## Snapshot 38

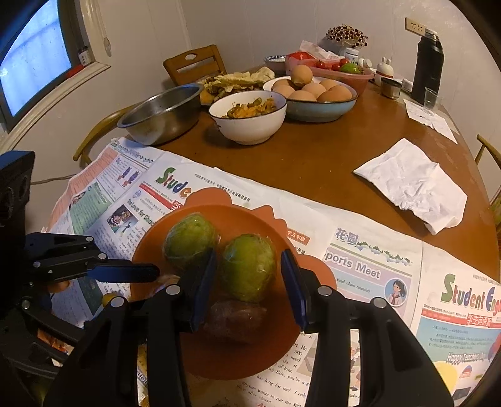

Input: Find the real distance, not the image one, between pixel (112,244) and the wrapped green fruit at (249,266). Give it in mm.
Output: Approximately 184 millimeters
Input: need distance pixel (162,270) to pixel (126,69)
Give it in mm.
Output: Approximately 1136 millimeters
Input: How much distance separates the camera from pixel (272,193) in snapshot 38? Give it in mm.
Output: Approximately 204 millimeters
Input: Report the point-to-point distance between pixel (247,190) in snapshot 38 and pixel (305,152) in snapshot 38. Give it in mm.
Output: Approximately 107 millimeters
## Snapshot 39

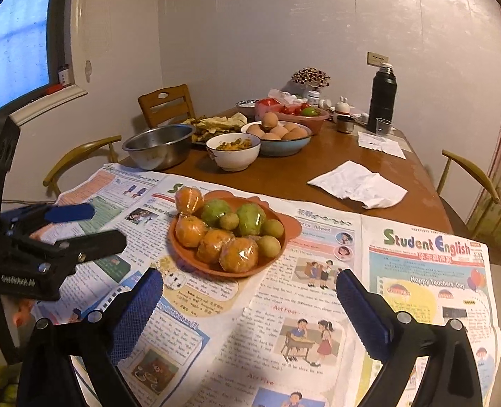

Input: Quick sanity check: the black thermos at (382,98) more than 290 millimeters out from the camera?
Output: Yes
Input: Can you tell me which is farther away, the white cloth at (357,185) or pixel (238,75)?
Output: Pixel (238,75)
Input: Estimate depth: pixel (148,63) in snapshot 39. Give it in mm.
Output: Approximately 1087 millimeters
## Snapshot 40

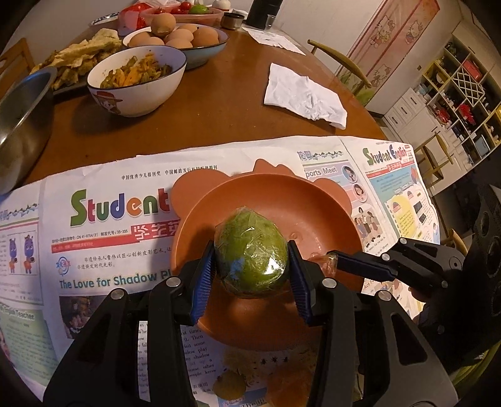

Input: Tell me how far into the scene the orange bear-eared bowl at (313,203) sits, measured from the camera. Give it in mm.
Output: Approximately 167 millimeters
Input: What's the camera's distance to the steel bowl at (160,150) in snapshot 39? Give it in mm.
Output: Approximately 420 millimeters
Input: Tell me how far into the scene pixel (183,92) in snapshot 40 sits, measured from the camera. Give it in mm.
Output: Approximately 215 millimeters
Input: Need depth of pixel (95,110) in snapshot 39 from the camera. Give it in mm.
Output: Approximately 871 millimeters
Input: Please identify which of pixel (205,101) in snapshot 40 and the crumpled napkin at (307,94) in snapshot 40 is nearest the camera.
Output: Pixel (205,101) in snapshot 40
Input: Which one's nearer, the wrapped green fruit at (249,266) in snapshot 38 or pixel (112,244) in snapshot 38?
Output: The wrapped green fruit at (249,266) in snapshot 38
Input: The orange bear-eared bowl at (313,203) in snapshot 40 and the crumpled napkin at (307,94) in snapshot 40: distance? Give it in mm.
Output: Approximately 232 millimeters
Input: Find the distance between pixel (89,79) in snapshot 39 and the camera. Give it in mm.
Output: Approximately 753 millimeters
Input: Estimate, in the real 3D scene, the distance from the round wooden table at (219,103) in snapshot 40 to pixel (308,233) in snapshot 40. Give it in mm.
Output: Approximately 187 millimeters
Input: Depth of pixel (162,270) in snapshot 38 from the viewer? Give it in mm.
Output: Approximately 159 millimeters
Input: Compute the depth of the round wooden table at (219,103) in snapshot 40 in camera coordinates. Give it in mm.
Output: Approximately 222 millimeters
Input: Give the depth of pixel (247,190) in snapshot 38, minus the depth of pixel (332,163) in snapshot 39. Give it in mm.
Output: -273 millimeters
